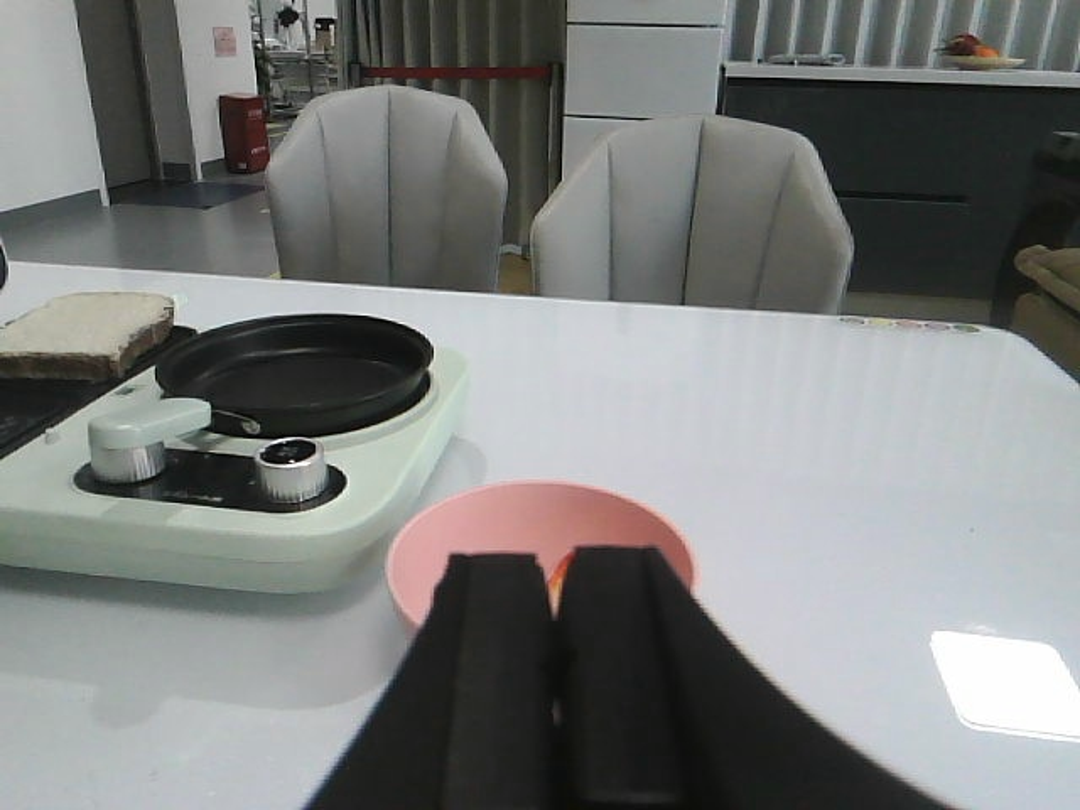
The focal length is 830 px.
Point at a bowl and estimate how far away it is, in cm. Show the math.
Position in the image: (545, 518)
Endpoints: (386, 564), (670, 524)
Size in the image = √((670 - 386)² + (564 - 524)²) = 287 px
Real size ≈ 13.4 cm
Depth = focal length × real size / size in the image = 830 × 13.4 / 287 = 38.8 cm
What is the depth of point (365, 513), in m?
0.387
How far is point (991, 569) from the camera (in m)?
0.463
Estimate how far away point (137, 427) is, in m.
0.375
